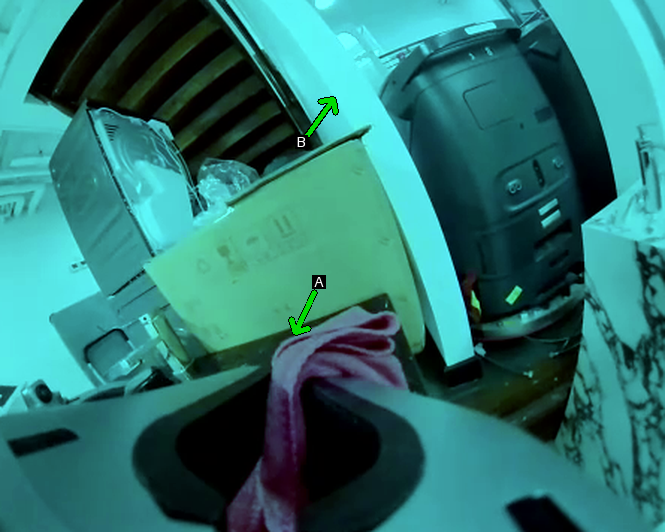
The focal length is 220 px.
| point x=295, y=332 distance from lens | 0.424 meters |
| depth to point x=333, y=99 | 0.501 meters |
